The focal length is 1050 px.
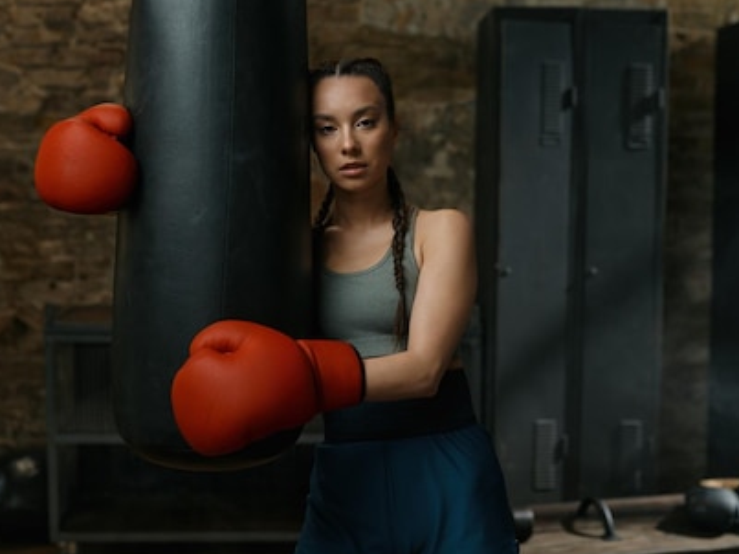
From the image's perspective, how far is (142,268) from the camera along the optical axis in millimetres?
1356

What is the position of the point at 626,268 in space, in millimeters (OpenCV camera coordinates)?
(954, -31, 3906)

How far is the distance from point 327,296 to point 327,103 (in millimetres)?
284

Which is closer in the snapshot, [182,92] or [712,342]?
[182,92]

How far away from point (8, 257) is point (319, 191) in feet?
4.14

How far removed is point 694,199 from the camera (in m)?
4.26

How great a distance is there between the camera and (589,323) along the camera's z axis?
3902 millimetres

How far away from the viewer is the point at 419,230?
1.56 meters

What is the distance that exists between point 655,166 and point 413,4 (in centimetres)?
114

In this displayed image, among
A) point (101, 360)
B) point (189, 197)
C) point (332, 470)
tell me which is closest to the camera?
point (189, 197)

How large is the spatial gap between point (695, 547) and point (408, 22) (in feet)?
7.69

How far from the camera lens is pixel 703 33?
4.23 metres

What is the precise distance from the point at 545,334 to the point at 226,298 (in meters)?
2.70

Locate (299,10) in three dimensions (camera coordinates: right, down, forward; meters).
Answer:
(-0.09, -0.35, 1.40)

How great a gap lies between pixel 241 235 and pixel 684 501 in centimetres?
208

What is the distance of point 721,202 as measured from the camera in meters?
4.20

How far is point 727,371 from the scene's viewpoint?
416 centimetres

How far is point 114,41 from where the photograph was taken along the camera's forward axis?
4.16 m

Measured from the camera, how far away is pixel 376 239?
1.59 metres

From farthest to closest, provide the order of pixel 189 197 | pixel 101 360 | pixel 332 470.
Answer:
pixel 101 360 → pixel 332 470 → pixel 189 197

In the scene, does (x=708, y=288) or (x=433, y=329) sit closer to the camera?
(x=433, y=329)

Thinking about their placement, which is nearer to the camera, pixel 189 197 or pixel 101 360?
pixel 189 197

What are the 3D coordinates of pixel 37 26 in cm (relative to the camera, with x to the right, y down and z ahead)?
(-130, -98, 415)
